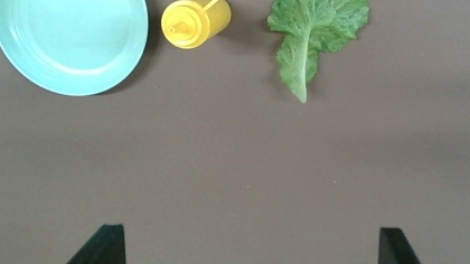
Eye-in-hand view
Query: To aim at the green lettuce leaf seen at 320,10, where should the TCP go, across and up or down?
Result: 5.8 centimetres to the right and 10.1 centimetres up, roughly.
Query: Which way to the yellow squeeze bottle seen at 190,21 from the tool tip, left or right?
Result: Going by the photo, left.
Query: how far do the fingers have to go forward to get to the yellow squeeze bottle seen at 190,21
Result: Close to 25.3 centimetres.
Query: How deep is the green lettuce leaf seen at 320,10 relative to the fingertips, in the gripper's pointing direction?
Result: Around 38.1 centimetres to go.
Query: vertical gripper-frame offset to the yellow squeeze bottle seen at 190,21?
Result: You need 8.6 centimetres up.
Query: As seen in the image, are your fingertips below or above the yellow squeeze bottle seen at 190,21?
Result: The fingertips appear below the yellow squeeze bottle seen at 190,21 in the image.
